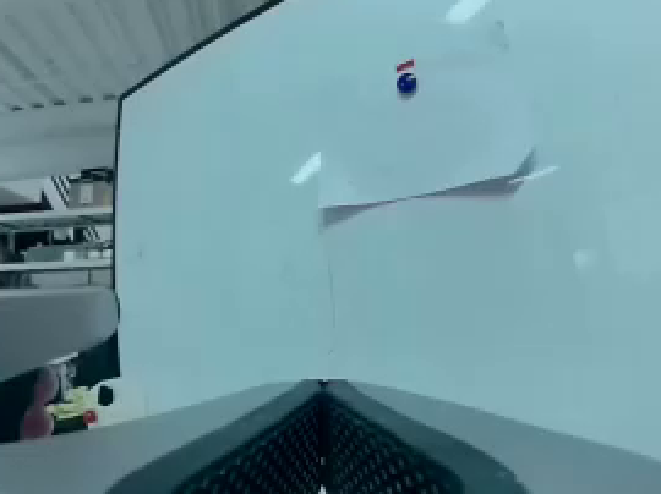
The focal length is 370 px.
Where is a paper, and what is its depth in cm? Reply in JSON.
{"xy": [468, 130], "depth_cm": 43.7}
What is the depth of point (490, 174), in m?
0.419
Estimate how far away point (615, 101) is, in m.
0.354
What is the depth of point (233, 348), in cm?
58.4
